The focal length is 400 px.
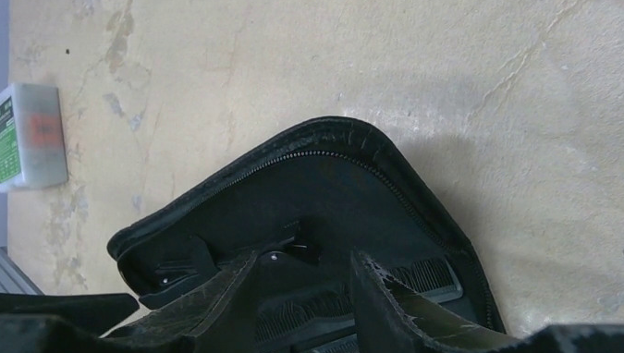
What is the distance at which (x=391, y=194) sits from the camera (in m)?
0.172

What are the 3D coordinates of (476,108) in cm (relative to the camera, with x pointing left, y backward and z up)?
(-7.2, -17.7, 3.0)

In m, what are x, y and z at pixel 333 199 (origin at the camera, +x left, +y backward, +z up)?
(-0.010, -0.183, -0.010)

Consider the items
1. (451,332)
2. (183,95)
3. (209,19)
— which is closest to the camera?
(451,332)

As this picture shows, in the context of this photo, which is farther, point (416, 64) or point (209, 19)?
point (209, 19)

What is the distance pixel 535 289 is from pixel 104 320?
0.237m

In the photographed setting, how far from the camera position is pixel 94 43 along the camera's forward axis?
382mm

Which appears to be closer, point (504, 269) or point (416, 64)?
point (504, 269)

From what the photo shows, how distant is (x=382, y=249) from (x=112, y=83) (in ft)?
0.991

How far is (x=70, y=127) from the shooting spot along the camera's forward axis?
42.3 cm

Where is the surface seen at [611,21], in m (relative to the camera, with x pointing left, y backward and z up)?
(-0.109, -0.147, 0.056)

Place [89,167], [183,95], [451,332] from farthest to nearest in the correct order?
1. [89,167]
2. [183,95]
3. [451,332]

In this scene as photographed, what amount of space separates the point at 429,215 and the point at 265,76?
13.7cm

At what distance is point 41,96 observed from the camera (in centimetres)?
42.4

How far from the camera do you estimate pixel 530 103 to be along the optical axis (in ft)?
0.538

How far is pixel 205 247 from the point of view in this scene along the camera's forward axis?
0.227 meters

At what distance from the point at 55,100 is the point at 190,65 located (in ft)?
0.775

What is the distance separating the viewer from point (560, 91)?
0.157 metres

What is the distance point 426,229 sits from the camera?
17.5 centimetres

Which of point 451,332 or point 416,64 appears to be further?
point 416,64

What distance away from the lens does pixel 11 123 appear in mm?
409

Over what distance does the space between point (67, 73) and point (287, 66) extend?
308 mm

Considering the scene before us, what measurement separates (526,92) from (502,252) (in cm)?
6.8
